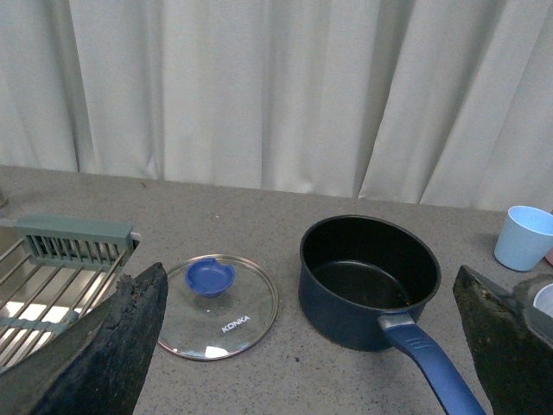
The camera sees the point at (145, 317) at a depth of 84 mm.
The camera is separated from the point at (345, 213) by 662 mm.
The camera sees the point at (292, 136) at a depth of 657 mm.
